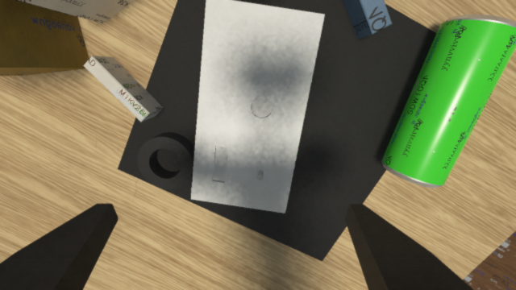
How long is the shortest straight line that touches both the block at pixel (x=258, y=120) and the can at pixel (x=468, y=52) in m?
0.081 metres

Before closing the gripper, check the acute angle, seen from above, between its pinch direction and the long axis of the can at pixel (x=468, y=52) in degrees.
76°

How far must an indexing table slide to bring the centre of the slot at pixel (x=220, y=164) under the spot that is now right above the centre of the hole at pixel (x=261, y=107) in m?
0.068 metres

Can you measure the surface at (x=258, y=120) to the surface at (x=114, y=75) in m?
0.131 metres

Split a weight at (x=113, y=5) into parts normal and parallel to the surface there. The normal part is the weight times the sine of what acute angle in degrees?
0°

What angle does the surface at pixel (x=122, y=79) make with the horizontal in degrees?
89°

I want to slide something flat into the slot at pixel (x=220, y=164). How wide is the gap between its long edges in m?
0.012 metres

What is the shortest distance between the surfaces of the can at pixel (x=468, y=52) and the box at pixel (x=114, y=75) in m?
0.218 metres

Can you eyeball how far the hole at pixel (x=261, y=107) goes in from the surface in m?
0.005 metres

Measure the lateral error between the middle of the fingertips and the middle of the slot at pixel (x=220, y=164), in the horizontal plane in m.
0.043 metres

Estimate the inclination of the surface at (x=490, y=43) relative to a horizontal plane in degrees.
11°

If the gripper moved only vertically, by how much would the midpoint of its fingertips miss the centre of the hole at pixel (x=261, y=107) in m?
0.027 metres

